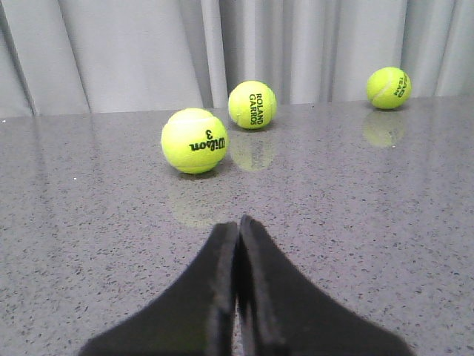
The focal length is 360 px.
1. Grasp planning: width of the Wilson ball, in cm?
7
